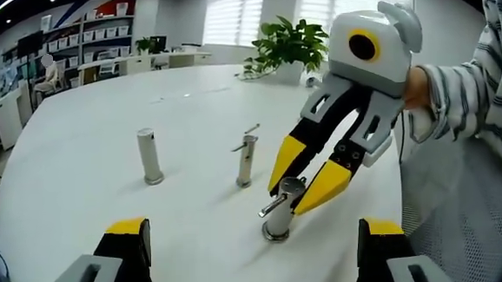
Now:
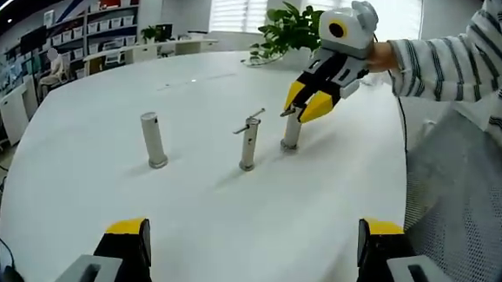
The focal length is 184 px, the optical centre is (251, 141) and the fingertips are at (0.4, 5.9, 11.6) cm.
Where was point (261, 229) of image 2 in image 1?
[260, 245]
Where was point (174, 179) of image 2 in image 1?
[170, 195]
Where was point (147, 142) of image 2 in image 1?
[142, 159]
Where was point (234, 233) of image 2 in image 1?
[233, 249]
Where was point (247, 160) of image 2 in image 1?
[243, 177]
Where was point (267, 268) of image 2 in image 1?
[267, 281]
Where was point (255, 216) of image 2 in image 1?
[254, 232]
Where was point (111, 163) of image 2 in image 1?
[106, 178]
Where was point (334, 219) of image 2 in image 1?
[333, 230]
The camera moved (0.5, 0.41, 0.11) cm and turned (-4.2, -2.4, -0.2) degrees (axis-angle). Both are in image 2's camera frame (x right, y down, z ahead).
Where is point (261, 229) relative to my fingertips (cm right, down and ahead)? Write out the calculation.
In image 1: (260, 245)
Lens distortion: too large to triangulate
Depth ≈ 15.4 cm
Right of the camera ≈ 1.0 cm
Down from the camera ≈ 8.0 cm
Offset = (right, down, depth) - fingertips = (1.0, 8.0, 15.4) - (0.4, 5.9, 11.6) = (0.6, 2.1, 3.8) cm
If I closed now, would that point be between the fingertips? no
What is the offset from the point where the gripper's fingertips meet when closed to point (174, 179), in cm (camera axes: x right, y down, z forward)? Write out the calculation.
In image 1: (170, 195)
Lens distortion: too large to triangulate
Depth ≈ 19.2 cm
Right of the camera ≈ -8.7 cm
Down from the camera ≈ 4.2 cm
Offset = (right, down, depth) - fingertips = (-8.7, 4.2, 19.2) - (0.4, 5.9, 11.6) = (-9.1, -1.7, 7.6) cm
If I closed now, would that point be between the fingertips? no
